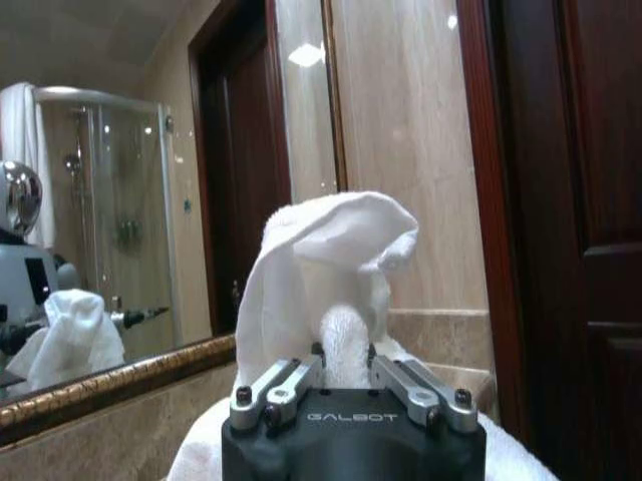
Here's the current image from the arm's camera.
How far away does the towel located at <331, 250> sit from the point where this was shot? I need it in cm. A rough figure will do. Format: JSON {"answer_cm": 19}
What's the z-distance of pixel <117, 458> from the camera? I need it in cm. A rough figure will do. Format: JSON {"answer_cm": 55}
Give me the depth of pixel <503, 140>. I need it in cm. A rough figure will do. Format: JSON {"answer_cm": 81}
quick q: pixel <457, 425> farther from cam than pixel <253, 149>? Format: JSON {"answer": false}
